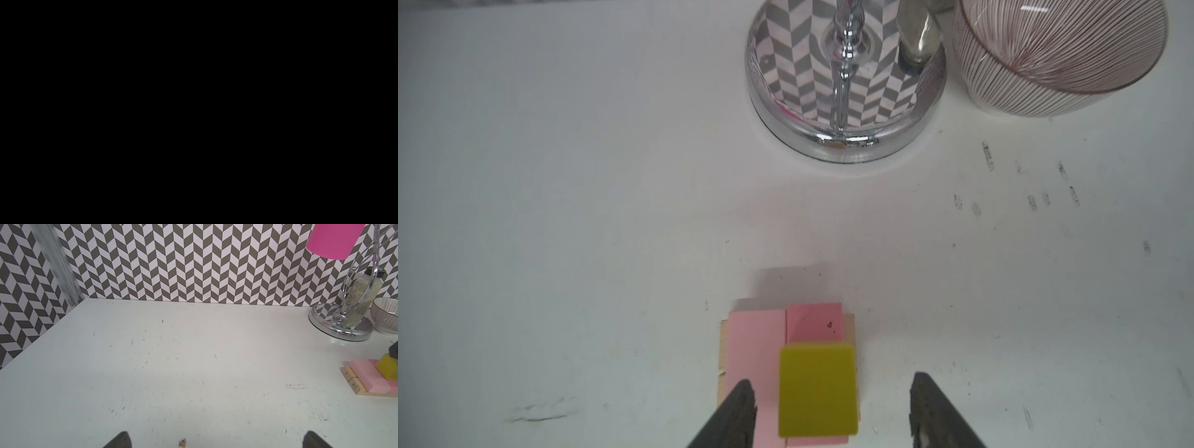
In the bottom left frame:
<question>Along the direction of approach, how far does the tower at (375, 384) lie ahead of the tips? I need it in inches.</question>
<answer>6.3 inches.</answer>
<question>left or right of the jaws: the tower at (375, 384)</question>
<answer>Right.</answer>
